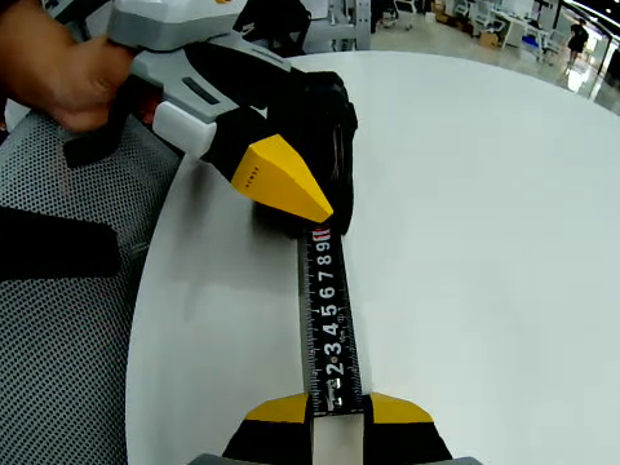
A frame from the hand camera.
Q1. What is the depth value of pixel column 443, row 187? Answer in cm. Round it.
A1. 18 centimetres

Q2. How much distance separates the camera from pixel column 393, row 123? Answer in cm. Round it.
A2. 24 centimetres

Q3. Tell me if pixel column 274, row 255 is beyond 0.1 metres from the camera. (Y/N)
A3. Y

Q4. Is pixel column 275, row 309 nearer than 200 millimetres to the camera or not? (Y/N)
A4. Y

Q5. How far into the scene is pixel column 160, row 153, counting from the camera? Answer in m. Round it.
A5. 0.26 metres

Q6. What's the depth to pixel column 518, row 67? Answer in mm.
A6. 2206 millimetres

